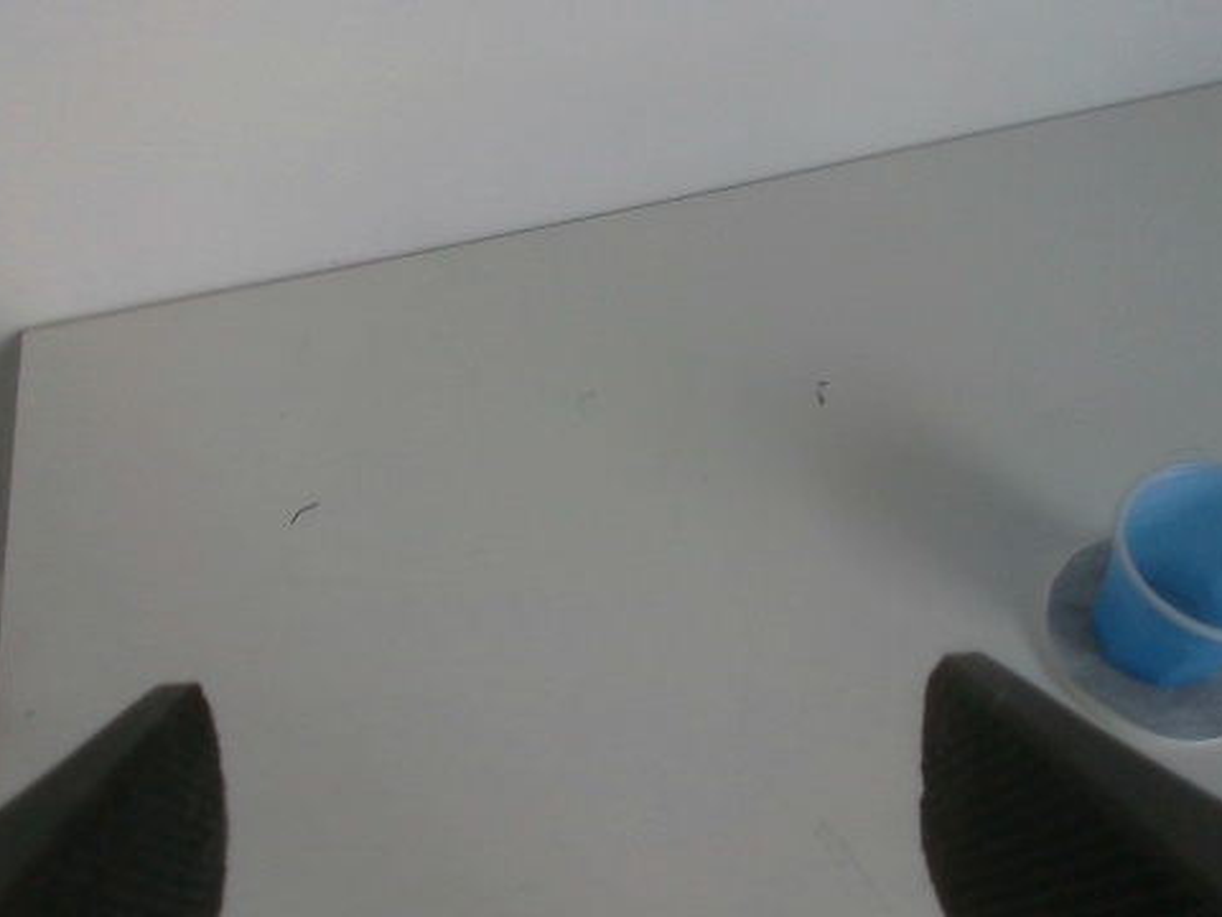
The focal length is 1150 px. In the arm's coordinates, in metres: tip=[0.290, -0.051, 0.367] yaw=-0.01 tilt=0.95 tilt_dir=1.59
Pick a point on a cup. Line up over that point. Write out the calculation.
Cup: pixel (1220, 576)
Going straight down, the gripper lands: below the image
Offset right in the image ~ 0.234 m
Offset up in the image ~ 0.160 m
Image right, in the arm's axes = (cos(yaw), sin(yaw)) = (cos(-0.01), sin(-0.01)) = (1.000, -0.010)
Image up, in the arm's axes = (-sin(yaw), cos(yaw)) = (0.010, 1.000)
Move = offset right * image right + offset up * image up = 0.234 * (1.000, -0.010) + 0.160 * (0.010, 1.000) = (0.236, 0.158) m
New position = tip + move = (0.290, -0.051) + (0.236, 0.158) = (0.526, 0.107) m
Distance to move = sqrt(0.236**2 + 0.158**2) = 0.284 m
Lined up already (within 0.02 m)? 0.284 >= 0.02, so no
